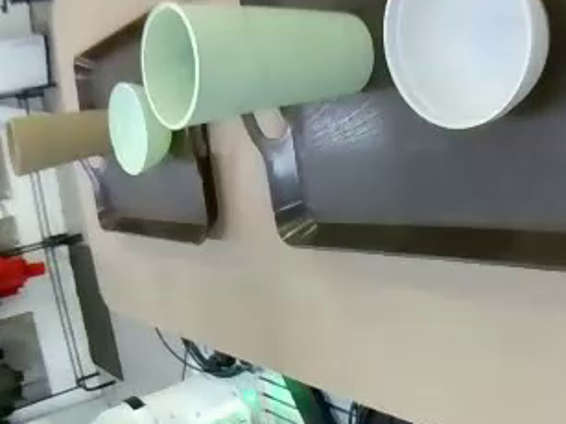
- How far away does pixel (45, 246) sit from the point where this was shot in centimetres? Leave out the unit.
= 430.0
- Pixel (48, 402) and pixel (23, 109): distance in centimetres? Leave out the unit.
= 201.5
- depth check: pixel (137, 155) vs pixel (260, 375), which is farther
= pixel (260, 375)
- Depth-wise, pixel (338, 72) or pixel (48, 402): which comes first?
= pixel (338, 72)
